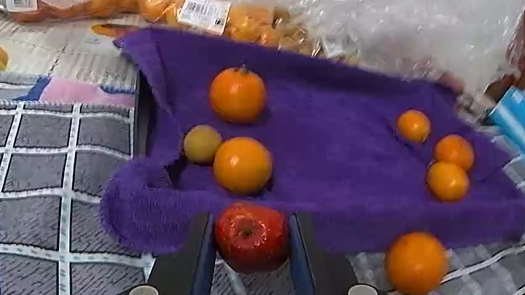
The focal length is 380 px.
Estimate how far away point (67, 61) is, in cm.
30.0
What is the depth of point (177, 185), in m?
0.214
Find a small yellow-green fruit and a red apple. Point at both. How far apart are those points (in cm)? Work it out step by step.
Small yellow-green fruit: pixel (200, 145), depth ≈ 23.0 cm
Red apple: pixel (251, 233), depth ≈ 10.8 cm
Offset in the image plane ≈ 3.7 cm
Depth offset = 23.0 - 10.8 = 12.2 cm
Total distance = √(offset in the image plane² + depth offset²) = √(3.7² + 12.2²) = 12.7 cm
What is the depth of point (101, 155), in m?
0.218
